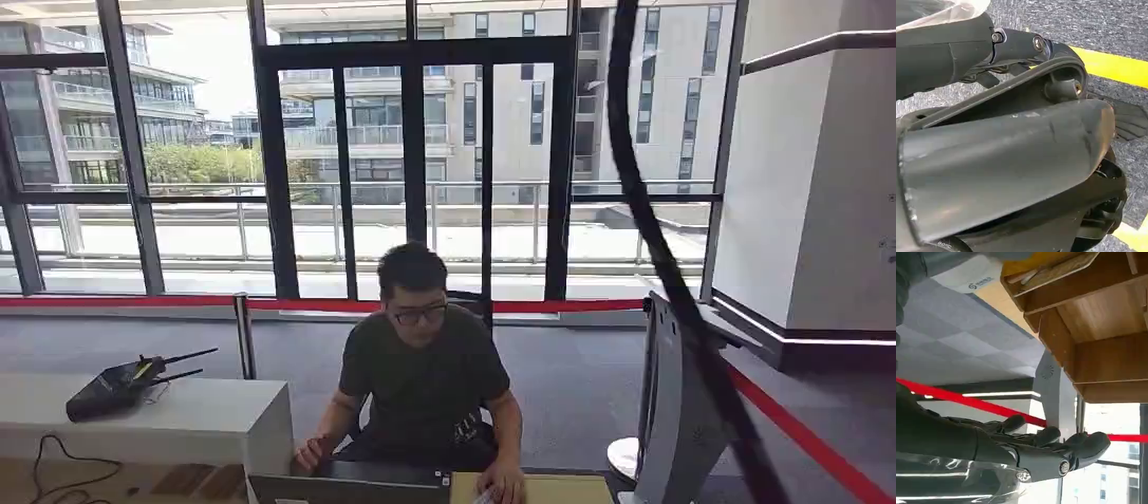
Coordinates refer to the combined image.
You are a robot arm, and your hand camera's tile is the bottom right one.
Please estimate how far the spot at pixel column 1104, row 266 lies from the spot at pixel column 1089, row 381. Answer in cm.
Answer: 12.3
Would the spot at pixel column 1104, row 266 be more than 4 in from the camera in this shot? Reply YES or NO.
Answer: YES
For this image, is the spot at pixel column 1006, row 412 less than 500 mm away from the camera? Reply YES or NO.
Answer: NO
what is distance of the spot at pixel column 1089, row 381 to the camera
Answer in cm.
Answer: 24.9
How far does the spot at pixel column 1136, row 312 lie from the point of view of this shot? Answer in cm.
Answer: 21.5
